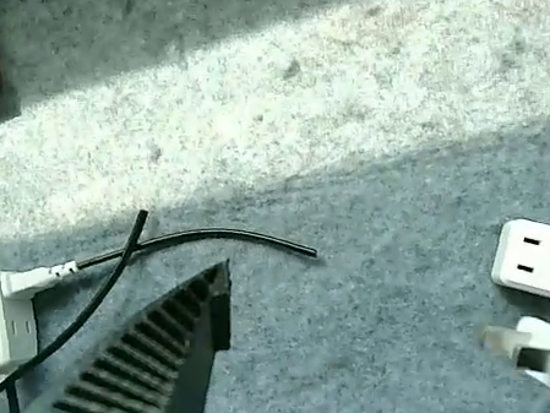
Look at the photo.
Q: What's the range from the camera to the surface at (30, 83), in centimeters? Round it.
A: ~32 centimeters
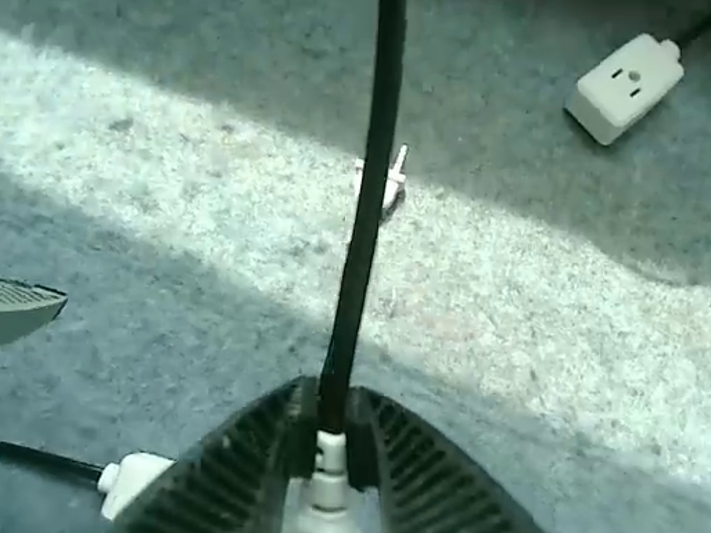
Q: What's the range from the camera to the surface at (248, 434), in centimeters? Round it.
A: ~11 centimeters
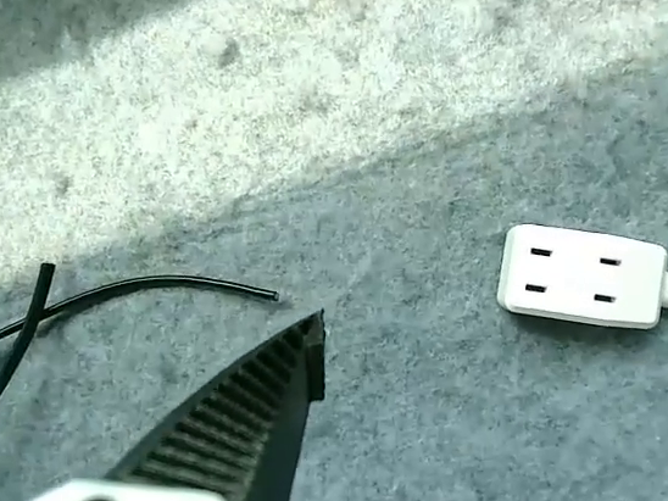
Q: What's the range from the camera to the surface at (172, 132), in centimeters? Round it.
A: ~21 centimeters
